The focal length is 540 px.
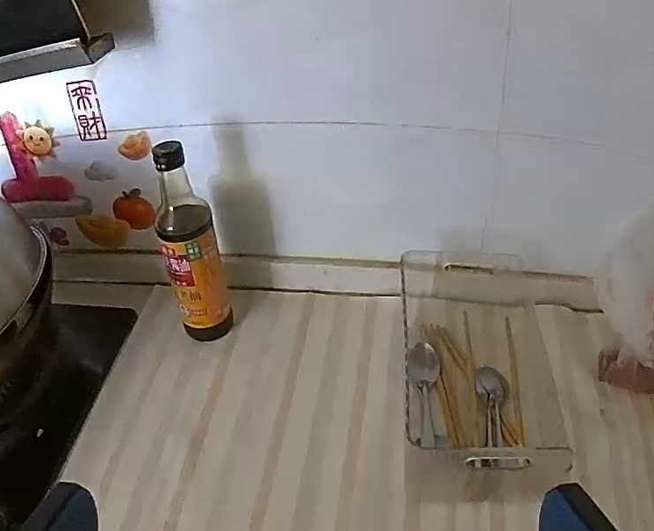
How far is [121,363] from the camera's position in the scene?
60.6cm

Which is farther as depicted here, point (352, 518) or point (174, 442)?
point (174, 442)

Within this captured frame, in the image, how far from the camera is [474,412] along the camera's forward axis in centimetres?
53.3

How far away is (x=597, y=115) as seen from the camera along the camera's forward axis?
0.499 m

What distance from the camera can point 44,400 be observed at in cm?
55.7

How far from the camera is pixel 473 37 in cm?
47.6

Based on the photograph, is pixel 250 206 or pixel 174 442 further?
pixel 250 206

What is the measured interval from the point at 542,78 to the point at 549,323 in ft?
0.988

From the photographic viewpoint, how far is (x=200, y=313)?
603mm

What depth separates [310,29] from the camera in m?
0.493

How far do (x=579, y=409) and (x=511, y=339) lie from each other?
0.121 metres

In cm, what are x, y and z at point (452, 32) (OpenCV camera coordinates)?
(12.0, -22.7, 47.6)

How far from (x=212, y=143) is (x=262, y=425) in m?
0.313

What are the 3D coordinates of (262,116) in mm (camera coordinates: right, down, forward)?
(-68, -161, 561)

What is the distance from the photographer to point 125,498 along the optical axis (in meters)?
0.465

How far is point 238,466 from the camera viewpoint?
496mm

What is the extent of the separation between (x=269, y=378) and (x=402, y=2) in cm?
41.6

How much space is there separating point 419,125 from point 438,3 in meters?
0.134

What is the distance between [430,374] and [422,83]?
308 millimetres

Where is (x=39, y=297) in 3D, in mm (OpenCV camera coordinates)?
(-294, 26, 497)

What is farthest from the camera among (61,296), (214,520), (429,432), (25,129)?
(61,296)

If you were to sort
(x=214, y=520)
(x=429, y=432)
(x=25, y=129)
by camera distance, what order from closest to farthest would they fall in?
(x=214, y=520)
(x=429, y=432)
(x=25, y=129)

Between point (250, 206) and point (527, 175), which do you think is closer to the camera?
point (527, 175)
